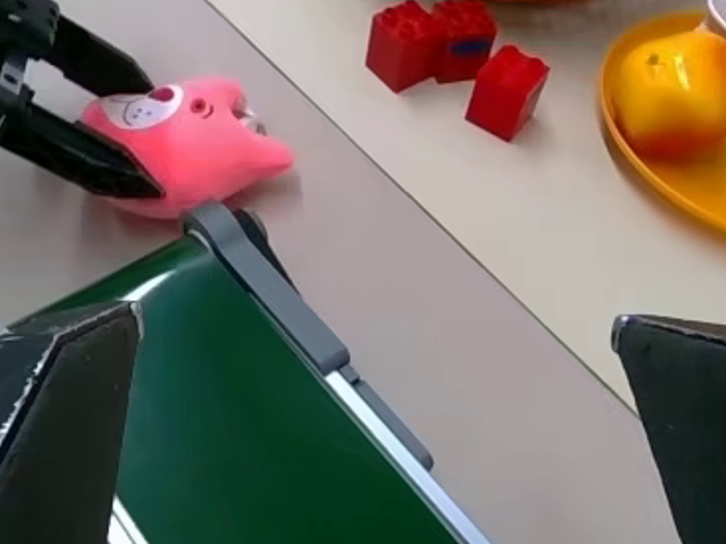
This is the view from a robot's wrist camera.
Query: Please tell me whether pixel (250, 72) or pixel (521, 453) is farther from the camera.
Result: pixel (250, 72)
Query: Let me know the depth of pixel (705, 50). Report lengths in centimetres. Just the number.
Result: 41.4
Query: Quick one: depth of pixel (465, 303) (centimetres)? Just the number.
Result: 38.9
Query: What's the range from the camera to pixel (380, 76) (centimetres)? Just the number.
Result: 47.2
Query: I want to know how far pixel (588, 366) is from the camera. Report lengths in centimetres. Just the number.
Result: 37.6
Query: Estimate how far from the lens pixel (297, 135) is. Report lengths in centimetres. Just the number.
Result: 44.2
